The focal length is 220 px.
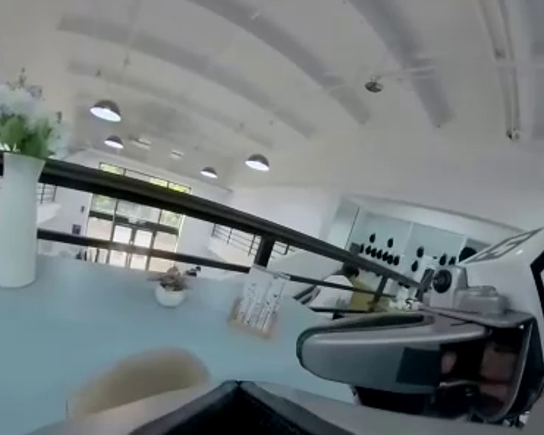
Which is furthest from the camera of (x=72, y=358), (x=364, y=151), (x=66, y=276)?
(x=364, y=151)

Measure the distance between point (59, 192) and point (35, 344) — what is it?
7364 millimetres

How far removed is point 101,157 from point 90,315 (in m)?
7.322

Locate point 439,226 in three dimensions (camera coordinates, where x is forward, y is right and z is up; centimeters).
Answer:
(443.6, 365.1, -2.2)

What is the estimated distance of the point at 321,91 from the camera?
3896mm

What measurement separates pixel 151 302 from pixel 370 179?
4.409 m

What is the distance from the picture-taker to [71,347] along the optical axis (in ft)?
0.596

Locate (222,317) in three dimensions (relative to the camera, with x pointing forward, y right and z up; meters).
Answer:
(0.462, -0.112, -0.227)

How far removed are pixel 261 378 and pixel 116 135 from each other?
23.875 feet

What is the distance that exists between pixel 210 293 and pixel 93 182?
0.497 metres

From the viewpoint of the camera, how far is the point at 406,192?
359.1 centimetres

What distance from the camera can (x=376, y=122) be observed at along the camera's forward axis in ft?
13.759

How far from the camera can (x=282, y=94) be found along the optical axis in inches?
167.14

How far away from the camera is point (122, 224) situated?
231.61 inches

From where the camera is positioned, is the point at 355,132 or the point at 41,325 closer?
the point at 41,325

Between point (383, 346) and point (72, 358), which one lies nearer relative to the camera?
point (383, 346)

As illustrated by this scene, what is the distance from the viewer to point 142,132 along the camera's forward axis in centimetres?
563.6

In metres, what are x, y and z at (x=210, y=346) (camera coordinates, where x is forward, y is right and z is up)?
(0.326, -0.103, -0.220)

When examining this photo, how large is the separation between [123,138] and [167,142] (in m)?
1.280

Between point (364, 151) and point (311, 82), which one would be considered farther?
point (364, 151)

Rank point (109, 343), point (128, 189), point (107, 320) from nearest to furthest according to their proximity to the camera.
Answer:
point (109, 343) → point (107, 320) → point (128, 189)

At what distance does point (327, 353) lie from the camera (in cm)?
10.5

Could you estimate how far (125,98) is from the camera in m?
4.657
